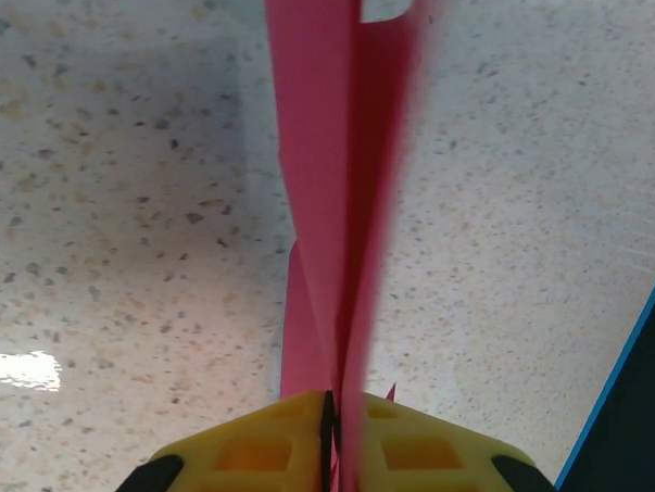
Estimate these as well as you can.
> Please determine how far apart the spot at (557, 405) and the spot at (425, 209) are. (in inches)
11.6 inches
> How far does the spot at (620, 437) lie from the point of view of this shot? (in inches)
18.6 inches
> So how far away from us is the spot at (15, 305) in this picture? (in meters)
0.102 meters
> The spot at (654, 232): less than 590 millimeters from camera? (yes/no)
Yes
